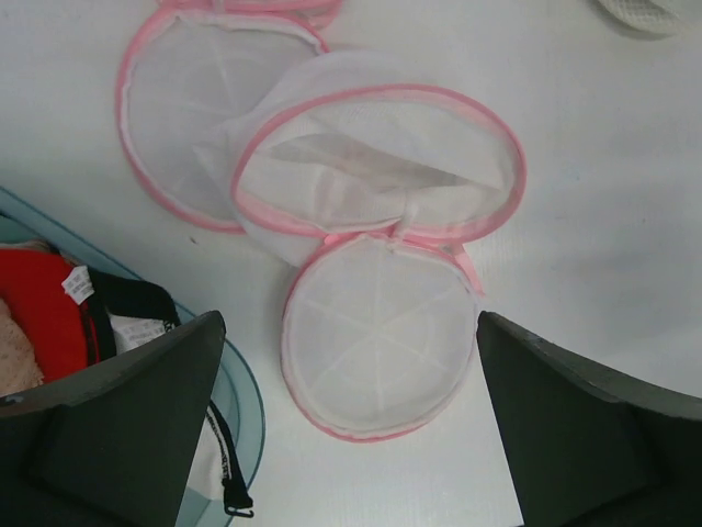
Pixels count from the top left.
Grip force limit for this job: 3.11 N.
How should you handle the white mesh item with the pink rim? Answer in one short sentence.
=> Grip it gently by the pink rim so the thin mesh doesn't snag or tear.
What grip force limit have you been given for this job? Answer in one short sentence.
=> The grip force limit is 3.11 N.
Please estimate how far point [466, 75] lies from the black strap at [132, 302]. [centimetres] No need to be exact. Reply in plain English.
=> Straight line: 29 centimetres.
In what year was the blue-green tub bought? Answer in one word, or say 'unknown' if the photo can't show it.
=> Unknown
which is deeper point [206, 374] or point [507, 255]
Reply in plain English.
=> That would be point [507, 255].
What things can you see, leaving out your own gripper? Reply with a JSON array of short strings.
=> ["white mesh items with pink rims", "blue-green tub", "clothing in the tub", "cream textured item at the top right", "white surface"]
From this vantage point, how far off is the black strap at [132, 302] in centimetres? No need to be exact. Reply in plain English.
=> It's about 20 centimetres away.
